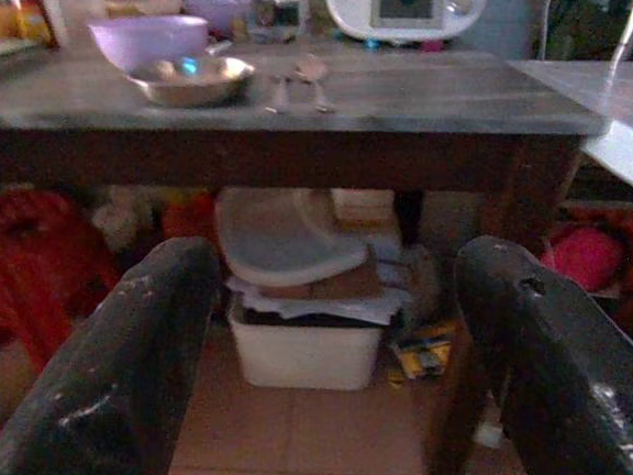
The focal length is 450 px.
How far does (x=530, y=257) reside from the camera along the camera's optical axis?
0.287 ft

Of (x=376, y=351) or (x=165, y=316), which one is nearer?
(x=165, y=316)

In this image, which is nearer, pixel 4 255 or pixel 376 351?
pixel 4 255

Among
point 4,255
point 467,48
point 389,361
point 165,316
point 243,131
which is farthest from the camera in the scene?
point 389,361

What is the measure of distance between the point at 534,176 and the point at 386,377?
2.205 feet

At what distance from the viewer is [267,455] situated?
0.857m

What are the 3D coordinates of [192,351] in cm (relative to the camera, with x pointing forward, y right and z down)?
(8.6, -2.4, 2.2)

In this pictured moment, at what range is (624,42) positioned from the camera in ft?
2.246

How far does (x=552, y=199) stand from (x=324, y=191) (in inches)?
26.95

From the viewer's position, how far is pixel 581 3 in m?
0.796

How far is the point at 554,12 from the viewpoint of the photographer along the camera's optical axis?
854 mm

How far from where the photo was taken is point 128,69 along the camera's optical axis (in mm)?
517

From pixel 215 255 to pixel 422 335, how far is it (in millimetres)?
888

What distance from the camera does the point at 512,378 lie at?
0.256 ft

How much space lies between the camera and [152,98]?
44.8 cm

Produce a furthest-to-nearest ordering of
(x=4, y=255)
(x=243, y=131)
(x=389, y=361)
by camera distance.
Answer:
(x=389, y=361), (x=4, y=255), (x=243, y=131)

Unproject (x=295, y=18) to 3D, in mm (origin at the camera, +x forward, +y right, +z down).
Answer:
(886, -42, -434)

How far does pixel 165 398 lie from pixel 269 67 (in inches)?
23.40

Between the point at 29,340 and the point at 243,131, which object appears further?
the point at 29,340

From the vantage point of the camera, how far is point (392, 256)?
956 mm

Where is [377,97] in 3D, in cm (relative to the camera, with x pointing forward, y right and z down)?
(48.8, 6.7, -15.2)

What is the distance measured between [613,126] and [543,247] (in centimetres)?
15.4

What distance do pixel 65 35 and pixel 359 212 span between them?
2.137 feet
